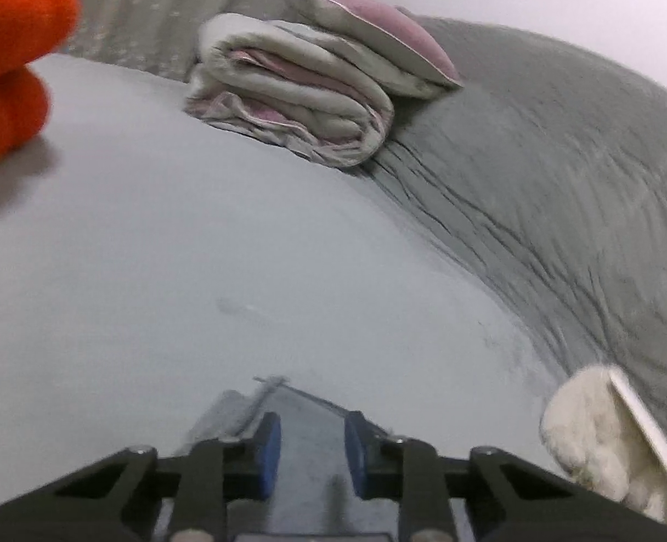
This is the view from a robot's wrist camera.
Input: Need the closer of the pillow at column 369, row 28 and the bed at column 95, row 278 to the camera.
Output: The bed.
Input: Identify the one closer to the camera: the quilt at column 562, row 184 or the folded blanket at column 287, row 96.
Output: The quilt.
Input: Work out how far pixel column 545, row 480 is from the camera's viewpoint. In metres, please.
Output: 0.075 m.
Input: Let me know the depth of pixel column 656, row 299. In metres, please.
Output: 0.559 m.
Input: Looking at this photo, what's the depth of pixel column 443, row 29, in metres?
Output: 1.161 m.
